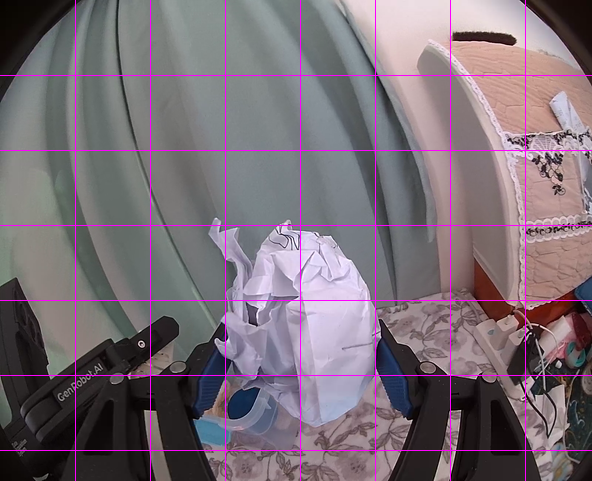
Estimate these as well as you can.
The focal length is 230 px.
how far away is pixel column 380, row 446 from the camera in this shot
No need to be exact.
247 mm.
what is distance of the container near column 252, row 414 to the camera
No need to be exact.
237 mm.
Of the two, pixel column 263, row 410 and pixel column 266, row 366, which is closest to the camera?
Pixel column 266, row 366.
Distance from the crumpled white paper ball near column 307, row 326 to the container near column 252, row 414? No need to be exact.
244 mm.
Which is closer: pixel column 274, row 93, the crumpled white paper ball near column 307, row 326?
The crumpled white paper ball near column 307, row 326.
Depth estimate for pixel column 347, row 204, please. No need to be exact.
414 mm.
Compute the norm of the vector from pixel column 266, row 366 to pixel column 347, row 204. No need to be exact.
372 mm.
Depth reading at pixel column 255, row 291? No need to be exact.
87 mm.
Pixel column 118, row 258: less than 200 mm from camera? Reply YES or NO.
NO.
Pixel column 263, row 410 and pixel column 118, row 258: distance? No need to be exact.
392 mm.
